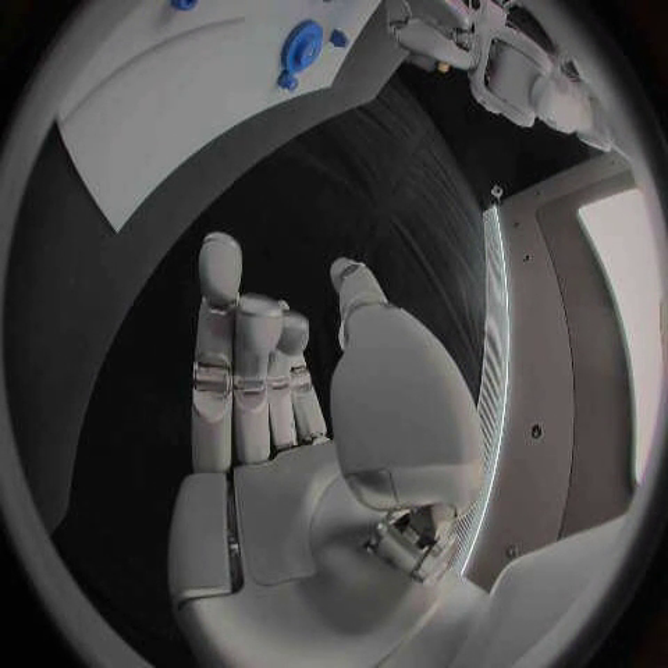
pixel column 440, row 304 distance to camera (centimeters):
96.8
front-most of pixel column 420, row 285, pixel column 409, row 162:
pixel column 420, row 285
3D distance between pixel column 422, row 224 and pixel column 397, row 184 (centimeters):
24.7
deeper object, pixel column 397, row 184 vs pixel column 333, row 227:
pixel column 397, row 184
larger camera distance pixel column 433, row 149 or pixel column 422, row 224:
pixel column 433, row 149
